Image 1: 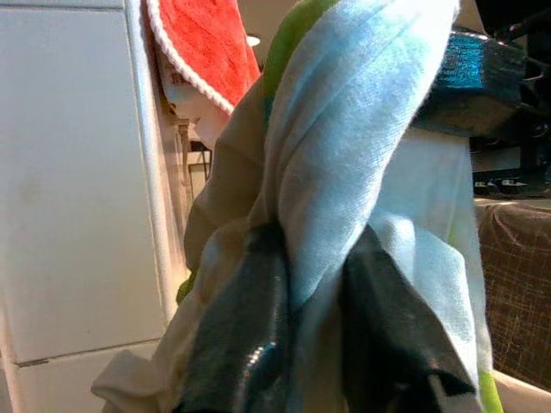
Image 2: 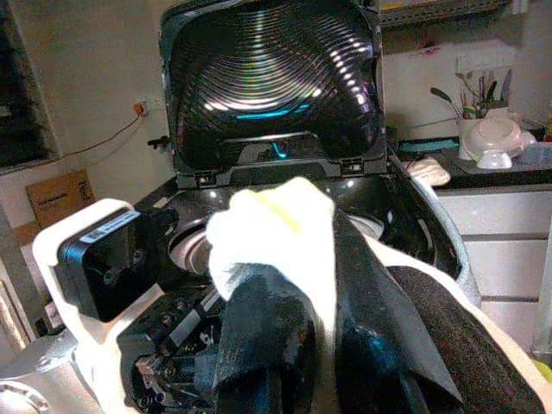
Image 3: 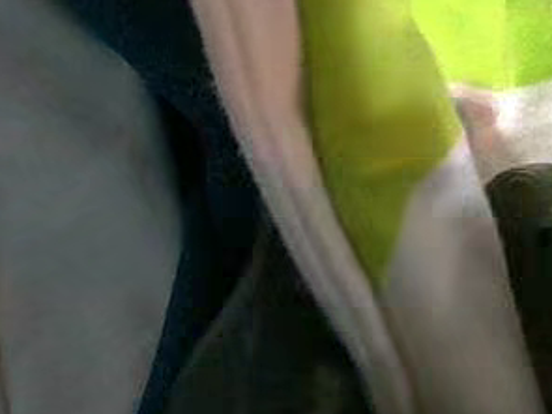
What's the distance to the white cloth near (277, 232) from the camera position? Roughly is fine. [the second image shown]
Approximately 7 centimeters.
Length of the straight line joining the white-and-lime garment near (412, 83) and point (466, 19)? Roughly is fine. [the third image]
Approximately 4 centimeters.
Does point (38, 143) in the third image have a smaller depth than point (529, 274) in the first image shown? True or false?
True.
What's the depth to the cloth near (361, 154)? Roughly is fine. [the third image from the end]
Approximately 7 centimeters.
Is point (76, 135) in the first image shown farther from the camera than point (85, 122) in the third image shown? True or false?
True.
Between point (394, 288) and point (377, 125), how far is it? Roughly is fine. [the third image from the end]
Approximately 3 centimeters.
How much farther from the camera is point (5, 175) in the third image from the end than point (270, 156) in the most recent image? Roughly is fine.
22 centimeters.
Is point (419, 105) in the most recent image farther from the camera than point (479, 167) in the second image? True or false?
False.
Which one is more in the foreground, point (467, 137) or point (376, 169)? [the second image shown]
Point (376, 169).
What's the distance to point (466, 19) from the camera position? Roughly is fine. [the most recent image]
Approximately 10 centimeters.
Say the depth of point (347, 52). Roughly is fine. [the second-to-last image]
Approximately 70 centimeters.
